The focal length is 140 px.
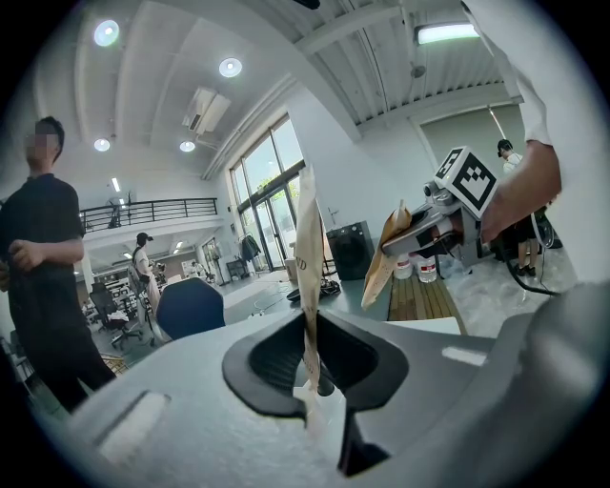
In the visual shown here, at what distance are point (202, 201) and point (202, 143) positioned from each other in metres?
2.41

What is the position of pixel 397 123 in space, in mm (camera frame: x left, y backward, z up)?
(-1653, -1936, 2143)

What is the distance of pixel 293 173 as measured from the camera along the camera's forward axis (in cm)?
363.8

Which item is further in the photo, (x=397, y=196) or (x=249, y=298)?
(x=249, y=298)

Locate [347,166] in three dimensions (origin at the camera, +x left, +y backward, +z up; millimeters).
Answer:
(-798, -2639, 1482)

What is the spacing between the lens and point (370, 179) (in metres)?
2.46

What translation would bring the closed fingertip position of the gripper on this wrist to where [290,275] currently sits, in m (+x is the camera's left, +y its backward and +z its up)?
(0.406, -3.153, -0.772)

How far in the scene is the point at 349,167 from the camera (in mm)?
2625

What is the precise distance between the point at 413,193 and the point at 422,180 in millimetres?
279

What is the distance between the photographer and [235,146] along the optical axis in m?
4.45

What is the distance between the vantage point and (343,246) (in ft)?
7.32

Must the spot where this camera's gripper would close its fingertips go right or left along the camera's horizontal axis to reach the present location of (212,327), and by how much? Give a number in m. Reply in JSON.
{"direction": "left", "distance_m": 0.642}

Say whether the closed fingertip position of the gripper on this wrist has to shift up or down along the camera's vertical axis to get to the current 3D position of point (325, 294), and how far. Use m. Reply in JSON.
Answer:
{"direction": "down", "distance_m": 0.708}

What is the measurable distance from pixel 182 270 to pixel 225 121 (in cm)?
804.1

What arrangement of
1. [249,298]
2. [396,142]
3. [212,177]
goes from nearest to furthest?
[396,142]
[249,298]
[212,177]

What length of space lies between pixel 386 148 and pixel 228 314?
13.266 ft

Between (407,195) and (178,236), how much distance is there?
26.905 feet

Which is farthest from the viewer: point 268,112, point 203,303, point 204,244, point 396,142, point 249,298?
point 204,244

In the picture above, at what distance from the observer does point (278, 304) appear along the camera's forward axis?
2.07 meters

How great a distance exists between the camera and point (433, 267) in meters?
1.56

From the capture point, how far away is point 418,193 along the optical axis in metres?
2.06

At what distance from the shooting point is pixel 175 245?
18.130ft

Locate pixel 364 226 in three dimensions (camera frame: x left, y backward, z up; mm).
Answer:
(-907, -2192, 223)

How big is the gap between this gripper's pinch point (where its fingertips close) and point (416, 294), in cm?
184.7

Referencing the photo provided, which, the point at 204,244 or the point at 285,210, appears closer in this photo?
the point at 285,210

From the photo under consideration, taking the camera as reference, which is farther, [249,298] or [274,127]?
[274,127]

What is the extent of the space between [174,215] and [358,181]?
20.678 feet
